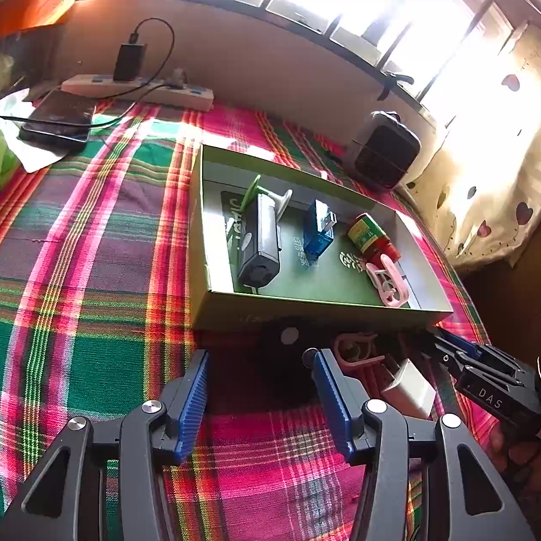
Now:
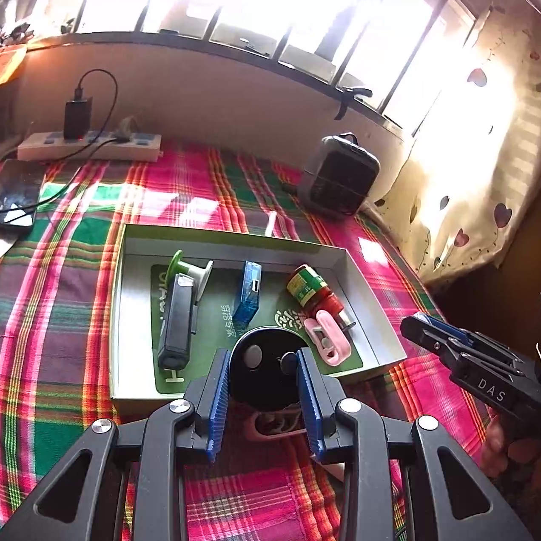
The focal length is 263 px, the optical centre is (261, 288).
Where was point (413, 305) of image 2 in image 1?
[445, 278]
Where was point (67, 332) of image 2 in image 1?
[129, 239]
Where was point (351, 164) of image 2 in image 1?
[396, 140]
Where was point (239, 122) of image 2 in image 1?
[287, 89]
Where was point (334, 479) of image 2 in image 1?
hidden
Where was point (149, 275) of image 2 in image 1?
[219, 199]
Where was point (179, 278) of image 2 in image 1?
[262, 198]
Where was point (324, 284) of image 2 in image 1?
[384, 233]
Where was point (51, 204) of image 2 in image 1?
[104, 130]
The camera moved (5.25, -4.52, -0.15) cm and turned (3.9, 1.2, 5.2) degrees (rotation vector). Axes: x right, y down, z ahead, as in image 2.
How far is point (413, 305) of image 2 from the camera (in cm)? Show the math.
Match in image 1: (445, 278)
Lens distortion: too large to triangulate
Depth by eye ≈ 35.9 cm
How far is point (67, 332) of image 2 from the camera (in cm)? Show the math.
Match in image 1: (129, 239)
Lens distortion: too large to triangulate
Depth by eye ≈ 15.2 cm
